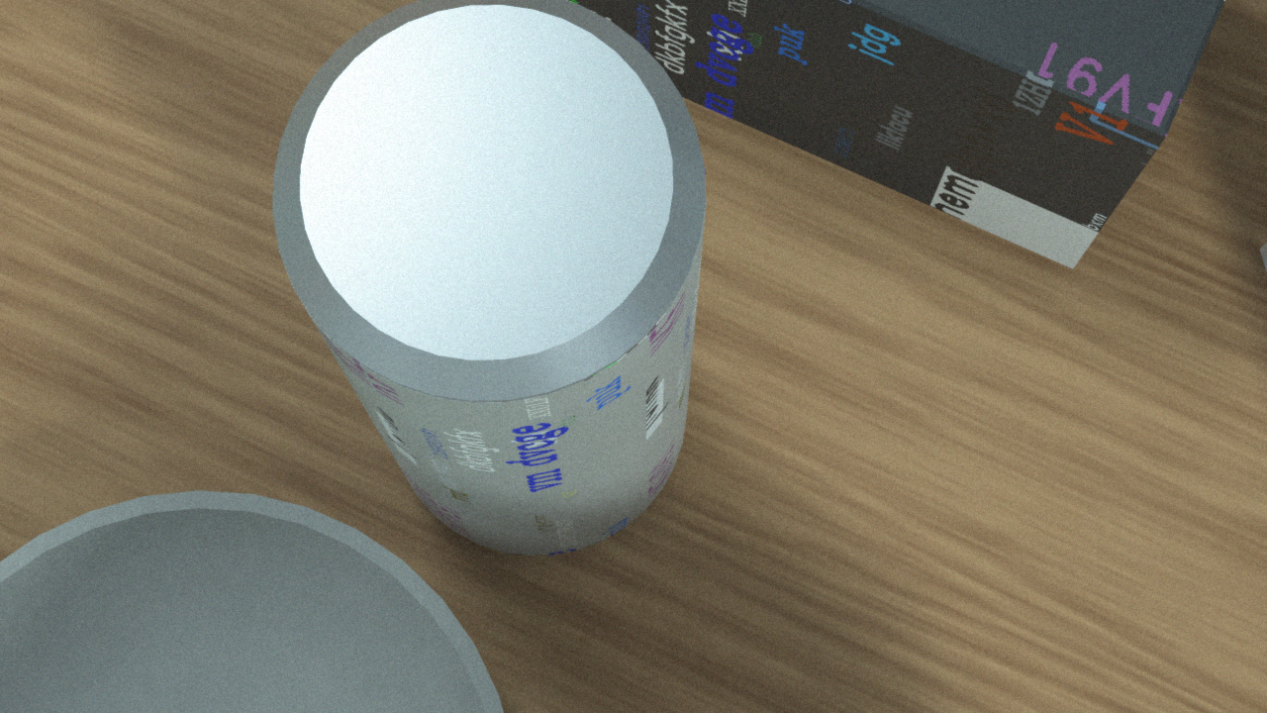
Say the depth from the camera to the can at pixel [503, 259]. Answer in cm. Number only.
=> 25.4
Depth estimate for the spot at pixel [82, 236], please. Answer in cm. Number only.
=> 39.5
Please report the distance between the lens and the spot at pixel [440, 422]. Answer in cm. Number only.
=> 27.0
